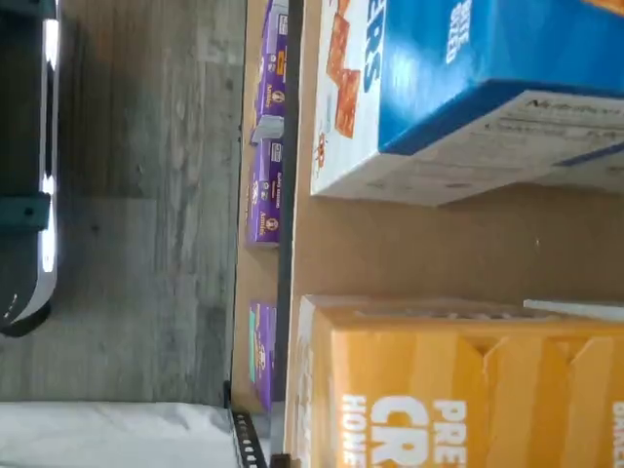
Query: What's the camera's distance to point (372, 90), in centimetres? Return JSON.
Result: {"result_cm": 20.6}
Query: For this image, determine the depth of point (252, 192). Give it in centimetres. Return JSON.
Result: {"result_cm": 85.2}
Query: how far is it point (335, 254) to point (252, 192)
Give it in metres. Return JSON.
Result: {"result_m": 0.543}
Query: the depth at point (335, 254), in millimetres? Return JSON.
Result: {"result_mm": 325}
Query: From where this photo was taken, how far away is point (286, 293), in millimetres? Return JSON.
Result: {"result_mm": 365}
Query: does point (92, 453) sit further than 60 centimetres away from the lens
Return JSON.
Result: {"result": true}
